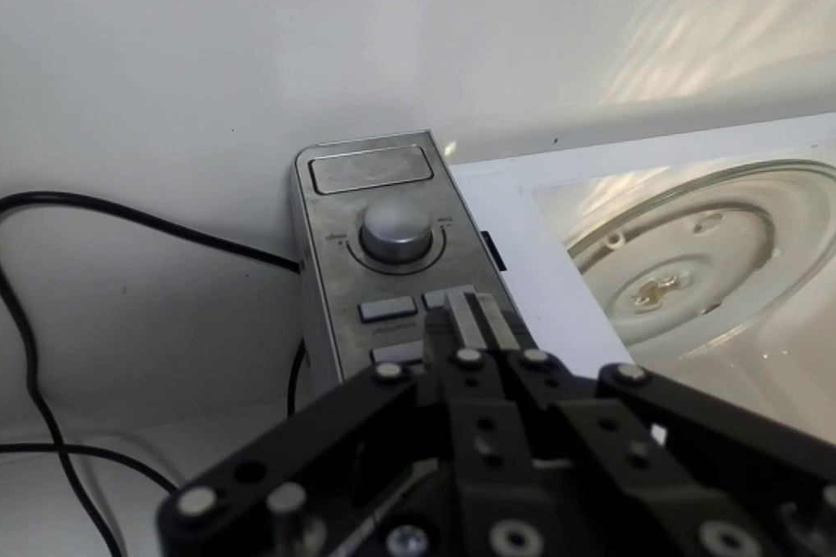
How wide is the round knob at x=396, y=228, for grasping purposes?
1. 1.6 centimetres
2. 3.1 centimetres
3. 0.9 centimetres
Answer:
2
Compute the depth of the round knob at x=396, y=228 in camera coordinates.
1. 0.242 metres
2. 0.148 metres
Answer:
1
